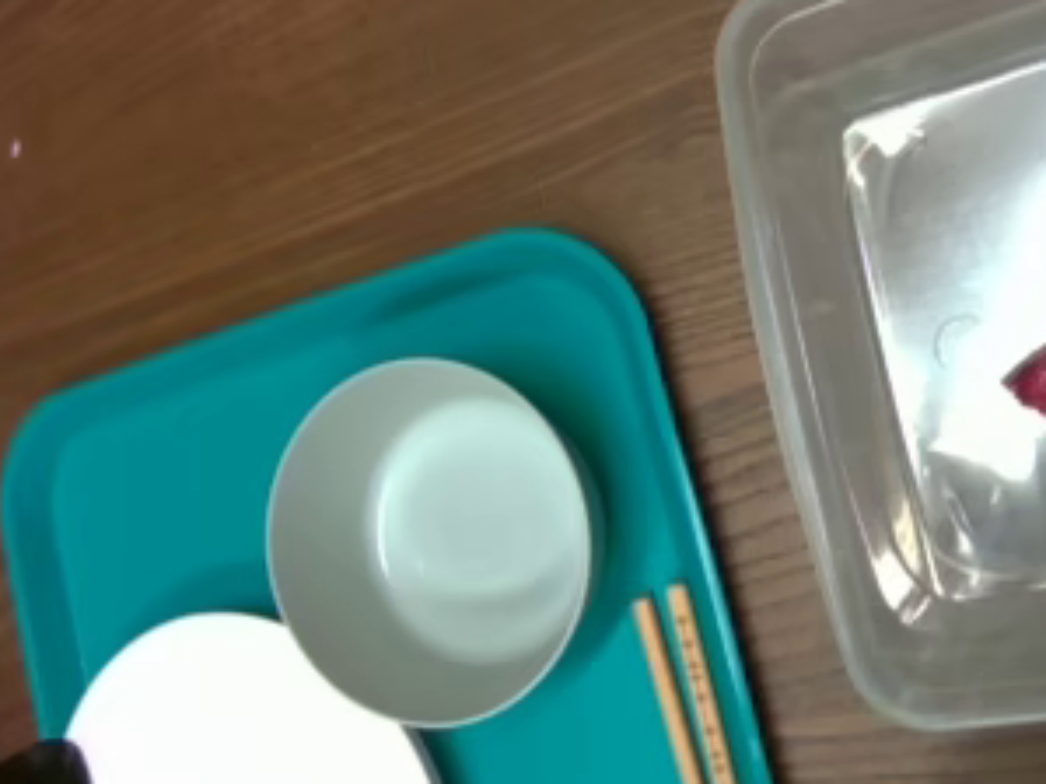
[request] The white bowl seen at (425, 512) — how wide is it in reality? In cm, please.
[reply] 11.3 cm
